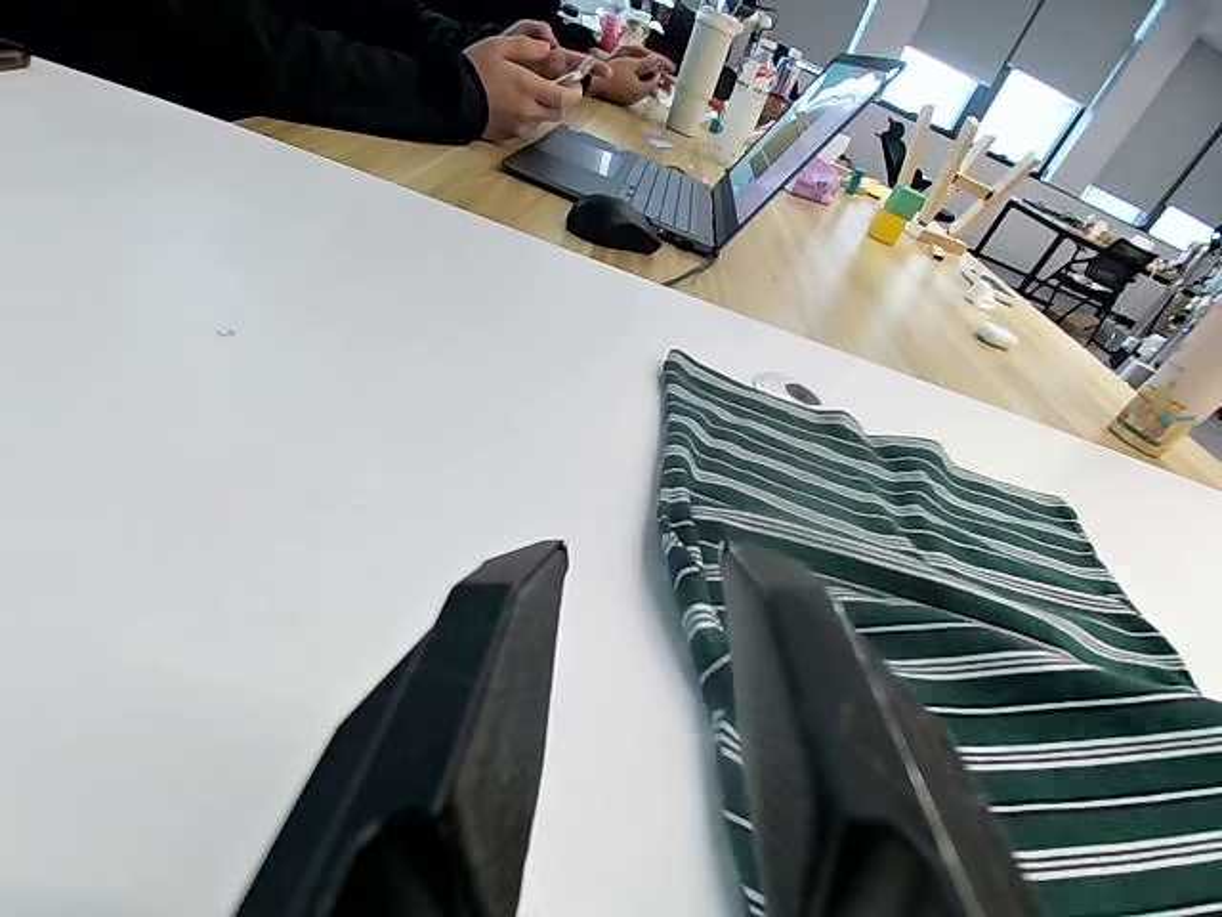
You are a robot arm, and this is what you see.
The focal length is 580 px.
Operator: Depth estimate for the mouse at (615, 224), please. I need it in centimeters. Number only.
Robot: 51.1
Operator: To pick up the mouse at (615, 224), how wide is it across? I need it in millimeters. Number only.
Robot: 44
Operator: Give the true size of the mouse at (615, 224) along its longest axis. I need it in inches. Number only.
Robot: 3.2
